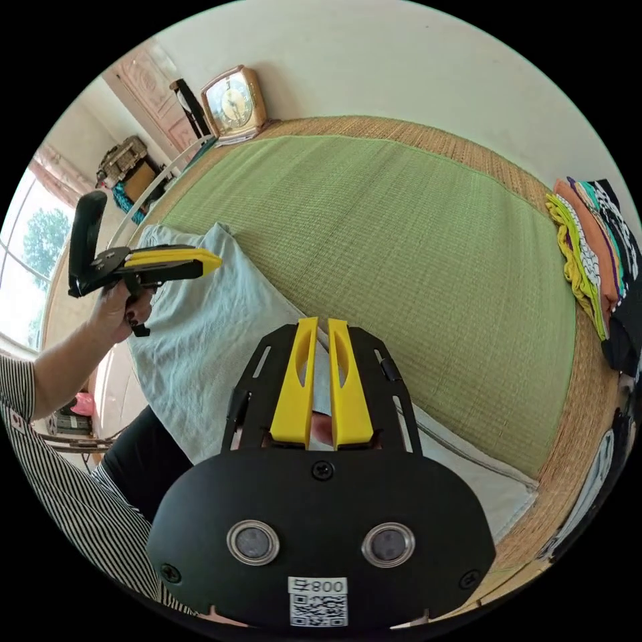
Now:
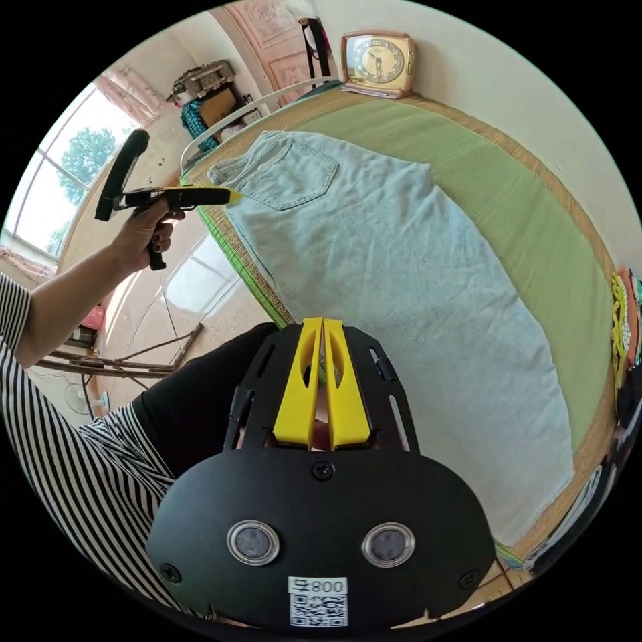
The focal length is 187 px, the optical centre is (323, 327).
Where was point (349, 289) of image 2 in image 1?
[173, 366]
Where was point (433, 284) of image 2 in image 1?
[214, 346]
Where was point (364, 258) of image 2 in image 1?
[180, 338]
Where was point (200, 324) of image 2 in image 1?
hidden
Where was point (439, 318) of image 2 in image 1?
[217, 375]
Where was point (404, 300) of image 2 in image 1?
[196, 366]
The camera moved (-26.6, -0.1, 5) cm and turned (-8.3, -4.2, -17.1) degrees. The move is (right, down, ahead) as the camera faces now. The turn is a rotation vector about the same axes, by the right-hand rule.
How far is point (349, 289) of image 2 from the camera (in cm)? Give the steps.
In image 1: (173, 366)
Lens distortion: too large to triangulate
Depth: about 22.1 cm
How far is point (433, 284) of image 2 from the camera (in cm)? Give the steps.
In image 1: (214, 346)
Lens distortion: too large to triangulate
Depth: about 19.9 cm
